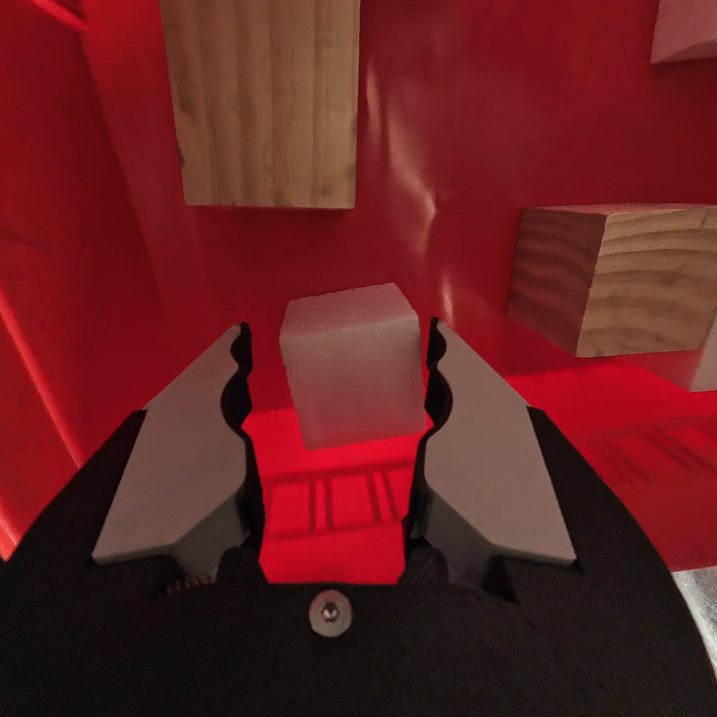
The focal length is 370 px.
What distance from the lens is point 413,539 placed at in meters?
0.116

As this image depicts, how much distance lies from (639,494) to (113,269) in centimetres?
20.6

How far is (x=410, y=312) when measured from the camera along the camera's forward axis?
126 mm

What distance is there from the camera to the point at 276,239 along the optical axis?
15.3cm

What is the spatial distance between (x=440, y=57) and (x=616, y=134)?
74mm

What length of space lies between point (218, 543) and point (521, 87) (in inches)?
6.80

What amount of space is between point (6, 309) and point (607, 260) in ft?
0.587

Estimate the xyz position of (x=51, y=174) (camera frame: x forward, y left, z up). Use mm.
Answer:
(111, 96, 58)

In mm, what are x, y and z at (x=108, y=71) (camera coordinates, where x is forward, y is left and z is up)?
(125, 88, 101)

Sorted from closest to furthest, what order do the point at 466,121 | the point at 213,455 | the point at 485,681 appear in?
the point at 485,681 → the point at 213,455 → the point at 466,121

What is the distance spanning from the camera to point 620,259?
11.9 centimetres

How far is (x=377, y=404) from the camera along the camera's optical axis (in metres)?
0.134

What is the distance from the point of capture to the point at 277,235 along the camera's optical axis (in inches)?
5.98

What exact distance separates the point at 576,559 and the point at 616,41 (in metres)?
0.169

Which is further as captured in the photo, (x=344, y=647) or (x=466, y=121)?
(x=466, y=121)

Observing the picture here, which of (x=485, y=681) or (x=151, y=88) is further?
(x=151, y=88)

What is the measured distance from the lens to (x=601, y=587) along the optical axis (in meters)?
0.058

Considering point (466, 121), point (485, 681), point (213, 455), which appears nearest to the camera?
point (485, 681)

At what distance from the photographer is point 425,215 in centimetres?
15.4

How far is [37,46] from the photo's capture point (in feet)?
0.352

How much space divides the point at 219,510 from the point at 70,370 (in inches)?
3.72

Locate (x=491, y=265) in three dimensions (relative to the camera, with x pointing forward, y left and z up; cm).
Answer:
(16.4, -5.8, 4.0)
